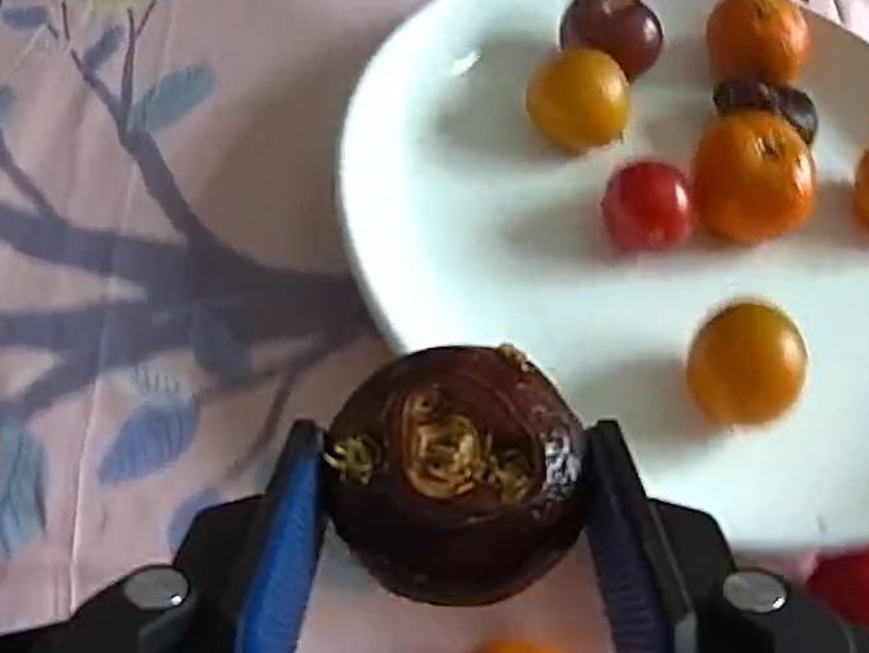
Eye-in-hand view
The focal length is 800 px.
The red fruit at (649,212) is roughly 1in across.
